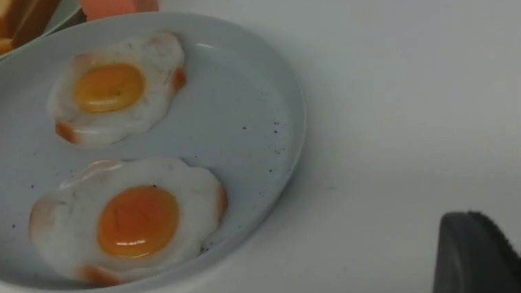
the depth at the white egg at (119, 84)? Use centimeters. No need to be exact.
Depth: 34 cm.

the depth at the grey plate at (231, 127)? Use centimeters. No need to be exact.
Depth: 33 cm.

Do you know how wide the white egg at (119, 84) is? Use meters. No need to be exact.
The white egg at (119, 84): about 0.08 m.

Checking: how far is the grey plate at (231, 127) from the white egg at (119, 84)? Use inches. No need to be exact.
Roughly 3 in.

